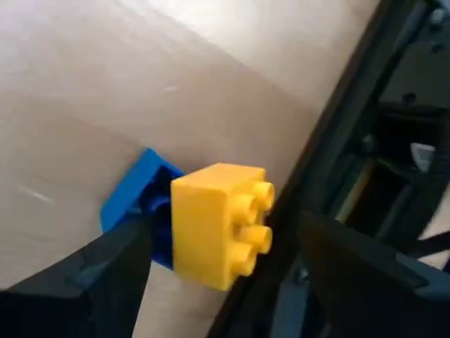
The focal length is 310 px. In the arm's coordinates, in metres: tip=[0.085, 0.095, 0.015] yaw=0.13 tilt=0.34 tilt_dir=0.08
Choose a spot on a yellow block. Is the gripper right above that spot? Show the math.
Yellow block: pixel (221, 222)
Going straight down, the gripper lands at: (233, 225)
Error right in the picture ≈ -0.011 m
Error up in the picture ≈ 0.011 m
Picture right, in the arm's axes = (cos(yaw), sin(yaw)) = (cos(0.13), sin(0.13)) = (0.992, 0.130)
Picture up, in the arm's axes = (-sin(yaw), cos(yaw)) = (-0.130, 0.992)
Move = error right × picture right + error up × picture up = -0.011 × (0.992, 0.130) + 0.011 × (-0.130, 0.992) = (-0.012, 0.009) m
Target = tip + move = (0.085, 0.095) + (-0.012, 0.009) = (0.073, 0.104) m
Distance to move = √((-0.012)² + 0.009²) = 0.015 m
Lined up (within 0.02 m)? 0.015 < 0.02, so yes
